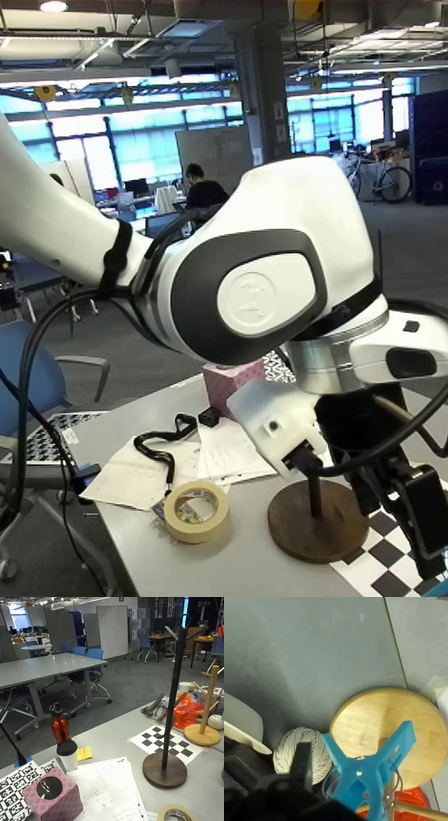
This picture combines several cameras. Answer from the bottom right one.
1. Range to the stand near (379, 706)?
Approximately 41.6 centimeters.
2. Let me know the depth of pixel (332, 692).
43.6 centimeters or so.
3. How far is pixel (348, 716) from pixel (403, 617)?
Around 14.2 centimeters.
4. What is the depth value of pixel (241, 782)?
Approximately 47.9 centimeters.
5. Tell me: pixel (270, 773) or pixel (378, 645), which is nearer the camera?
Should be pixel (378, 645).
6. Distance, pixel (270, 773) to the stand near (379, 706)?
That's roughly 19.0 centimeters.
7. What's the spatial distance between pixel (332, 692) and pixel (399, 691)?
About 9.0 centimeters apart.
